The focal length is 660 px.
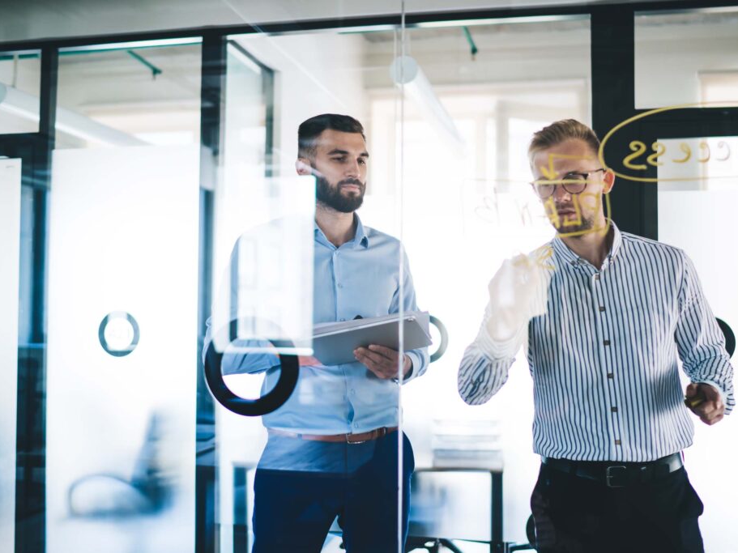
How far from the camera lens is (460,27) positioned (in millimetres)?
2062

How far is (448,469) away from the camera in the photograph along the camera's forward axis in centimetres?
199

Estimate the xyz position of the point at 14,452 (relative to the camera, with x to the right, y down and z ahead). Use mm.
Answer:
(-1322, 655, 2512)

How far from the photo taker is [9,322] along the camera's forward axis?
252 centimetres

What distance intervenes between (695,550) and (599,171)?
1131 mm

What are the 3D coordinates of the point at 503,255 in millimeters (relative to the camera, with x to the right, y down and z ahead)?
(403, -63, 1981)

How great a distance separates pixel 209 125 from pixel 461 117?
34.7 inches

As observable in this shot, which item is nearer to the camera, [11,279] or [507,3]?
[507,3]

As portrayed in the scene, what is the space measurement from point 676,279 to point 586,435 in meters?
0.52

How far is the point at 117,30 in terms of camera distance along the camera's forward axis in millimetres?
2427

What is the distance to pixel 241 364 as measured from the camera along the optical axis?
223 cm

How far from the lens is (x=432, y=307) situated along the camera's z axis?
2025 millimetres

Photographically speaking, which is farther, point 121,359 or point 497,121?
point 121,359

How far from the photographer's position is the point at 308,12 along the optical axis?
7.32 ft

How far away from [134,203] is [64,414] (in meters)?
0.81

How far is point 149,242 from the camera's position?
7.72 ft

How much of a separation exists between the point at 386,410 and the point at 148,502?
97cm

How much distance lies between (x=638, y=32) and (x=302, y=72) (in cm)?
105

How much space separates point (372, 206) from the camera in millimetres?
2092

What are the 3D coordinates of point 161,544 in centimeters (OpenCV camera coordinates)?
(-73, 95, 238)

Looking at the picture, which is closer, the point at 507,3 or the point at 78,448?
the point at 507,3
